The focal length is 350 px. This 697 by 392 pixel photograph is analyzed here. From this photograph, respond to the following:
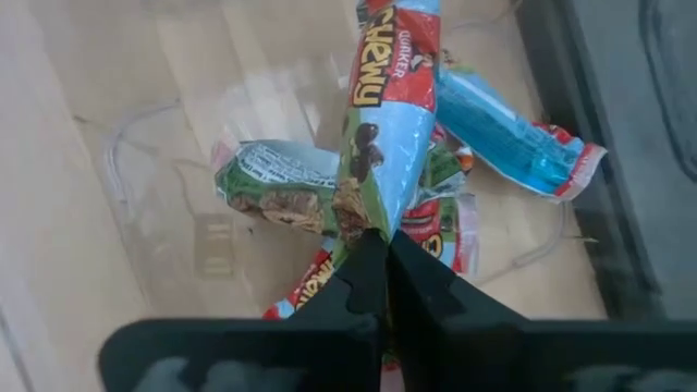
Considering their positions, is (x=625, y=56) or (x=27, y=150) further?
(x=625, y=56)

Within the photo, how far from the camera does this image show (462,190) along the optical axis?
19.8 cm

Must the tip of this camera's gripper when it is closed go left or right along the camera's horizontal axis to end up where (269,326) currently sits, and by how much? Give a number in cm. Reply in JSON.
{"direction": "left", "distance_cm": 1.9}

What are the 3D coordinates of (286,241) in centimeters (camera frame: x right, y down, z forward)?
(-3.1, 2.3, 18.2)

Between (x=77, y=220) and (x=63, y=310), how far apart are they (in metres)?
0.042

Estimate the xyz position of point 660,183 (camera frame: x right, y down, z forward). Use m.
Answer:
(0.181, -0.007, 0.204)

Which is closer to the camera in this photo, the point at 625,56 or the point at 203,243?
the point at 203,243

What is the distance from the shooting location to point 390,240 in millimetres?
96

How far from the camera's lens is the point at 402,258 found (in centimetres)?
8.6

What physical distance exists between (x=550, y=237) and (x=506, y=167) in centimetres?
6.6

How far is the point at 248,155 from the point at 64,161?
8.9cm

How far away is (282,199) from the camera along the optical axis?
5.98 inches

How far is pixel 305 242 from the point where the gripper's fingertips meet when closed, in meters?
0.081

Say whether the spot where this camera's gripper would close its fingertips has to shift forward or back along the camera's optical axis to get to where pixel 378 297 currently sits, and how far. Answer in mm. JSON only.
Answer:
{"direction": "back", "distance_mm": 42}

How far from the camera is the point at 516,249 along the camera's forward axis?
0.672 ft

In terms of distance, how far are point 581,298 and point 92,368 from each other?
0.266 m

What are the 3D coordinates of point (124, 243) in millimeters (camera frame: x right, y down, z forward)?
(-107, 23, 168)

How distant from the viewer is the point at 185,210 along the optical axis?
0.173m

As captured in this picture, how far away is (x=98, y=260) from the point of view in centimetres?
16.6

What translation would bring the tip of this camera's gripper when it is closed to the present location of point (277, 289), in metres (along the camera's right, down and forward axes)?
(-0.047, 0.029, 0.071)

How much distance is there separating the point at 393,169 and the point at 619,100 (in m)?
0.181

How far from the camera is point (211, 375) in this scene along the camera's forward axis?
3.5cm

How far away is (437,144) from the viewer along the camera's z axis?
0.168 m

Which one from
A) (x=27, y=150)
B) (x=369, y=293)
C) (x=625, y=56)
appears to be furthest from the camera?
(x=625, y=56)

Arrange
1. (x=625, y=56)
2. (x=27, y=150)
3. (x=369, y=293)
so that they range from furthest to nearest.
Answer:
(x=625, y=56) > (x=27, y=150) > (x=369, y=293)

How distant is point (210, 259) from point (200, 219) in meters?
0.021
